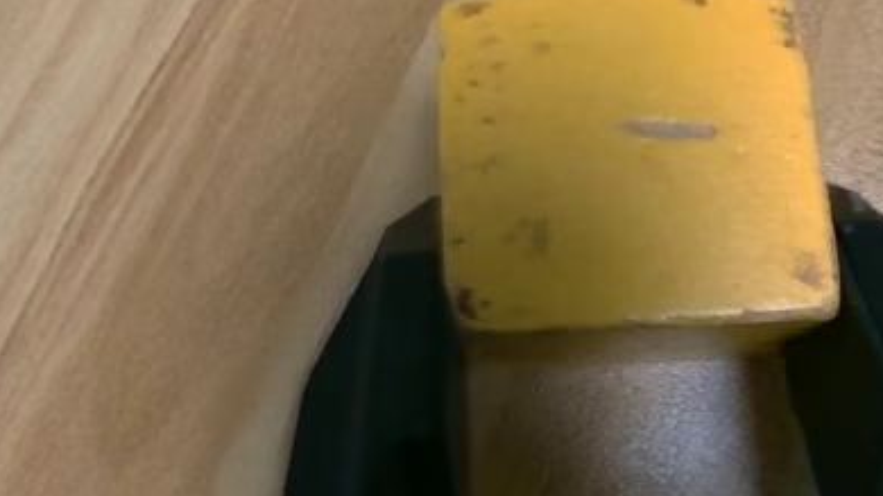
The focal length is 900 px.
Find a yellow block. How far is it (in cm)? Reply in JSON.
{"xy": [635, 175], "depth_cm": 9.9}
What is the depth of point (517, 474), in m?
0.127
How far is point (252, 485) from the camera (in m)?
0.127
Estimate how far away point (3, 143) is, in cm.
14.4
